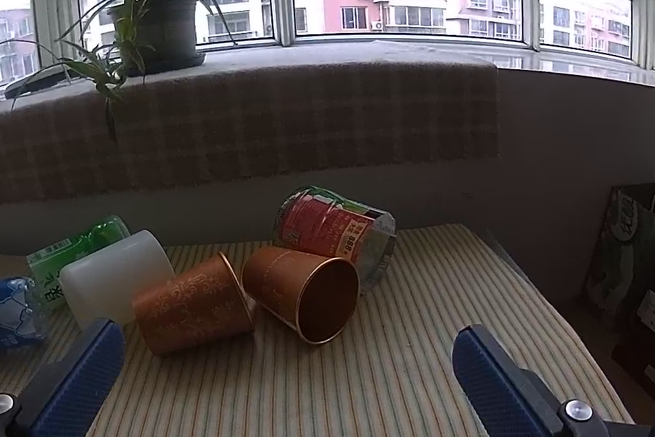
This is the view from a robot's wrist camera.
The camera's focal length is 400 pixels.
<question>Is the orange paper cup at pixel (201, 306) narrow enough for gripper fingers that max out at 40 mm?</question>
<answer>No.</answer>
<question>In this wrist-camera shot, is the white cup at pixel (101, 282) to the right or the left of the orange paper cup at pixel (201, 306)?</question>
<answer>left</answer>
